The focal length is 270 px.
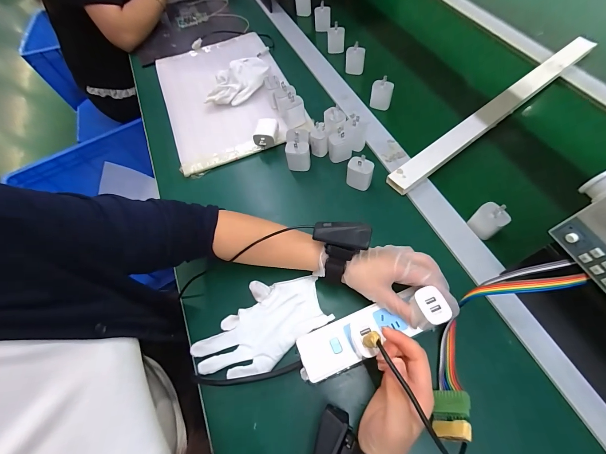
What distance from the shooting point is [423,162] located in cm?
47.4

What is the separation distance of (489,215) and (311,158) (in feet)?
1.019

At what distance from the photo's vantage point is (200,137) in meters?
0.970

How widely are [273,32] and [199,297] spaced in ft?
2.355

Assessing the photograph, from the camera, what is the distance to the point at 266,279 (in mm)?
413

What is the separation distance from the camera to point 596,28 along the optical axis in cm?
83.8

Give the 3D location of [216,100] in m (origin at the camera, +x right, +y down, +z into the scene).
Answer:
(-0.184, -0.270, 0.587)

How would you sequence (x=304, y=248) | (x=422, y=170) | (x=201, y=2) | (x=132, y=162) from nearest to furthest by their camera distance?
(x=304, y=248) → (x=422, y=170) → (x=201, y=2) → (x=132, y=162)

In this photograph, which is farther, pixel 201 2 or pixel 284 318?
pixel 201 2

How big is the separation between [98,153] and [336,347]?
36.75 inches

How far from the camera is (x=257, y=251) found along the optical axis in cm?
36.9

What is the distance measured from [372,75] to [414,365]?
2.067ft

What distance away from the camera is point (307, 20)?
788 mm

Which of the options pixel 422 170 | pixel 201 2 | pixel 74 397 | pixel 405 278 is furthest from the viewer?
pixel 201 2

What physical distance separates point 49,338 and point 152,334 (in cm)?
11.4

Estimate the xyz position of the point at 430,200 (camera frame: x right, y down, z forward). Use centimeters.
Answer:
(21.8, -4.6, 46.4)

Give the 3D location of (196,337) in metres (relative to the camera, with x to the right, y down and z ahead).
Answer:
(-0.146, 0.152, 0.382)

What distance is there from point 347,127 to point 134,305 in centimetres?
42.0

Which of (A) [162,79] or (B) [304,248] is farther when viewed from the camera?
(A) [162,79]

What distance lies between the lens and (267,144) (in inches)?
20.76

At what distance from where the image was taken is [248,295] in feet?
1.338

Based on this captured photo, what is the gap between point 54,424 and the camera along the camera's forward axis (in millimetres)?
193

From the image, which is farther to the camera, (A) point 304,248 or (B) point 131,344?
(A) point 304,248
